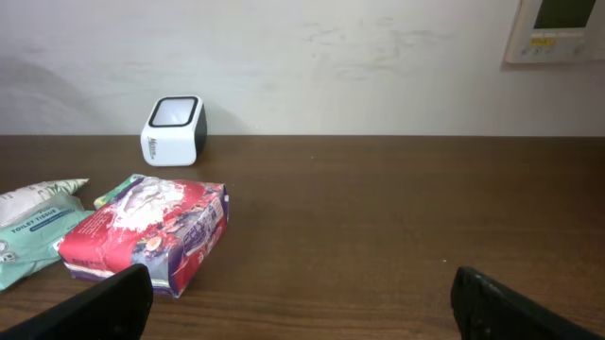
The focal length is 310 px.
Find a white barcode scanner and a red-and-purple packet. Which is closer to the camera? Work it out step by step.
White barcode scanner: at (175, 130), depth: about 50.3 cm
Red-and-purple packet: at (158, 226), depth: about 29.6 cm
Comparison: 29.6 < 50.3
Closer: red-and-purple packet
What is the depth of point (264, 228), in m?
0.380
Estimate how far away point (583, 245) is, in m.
0.341
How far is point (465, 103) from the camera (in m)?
0.585
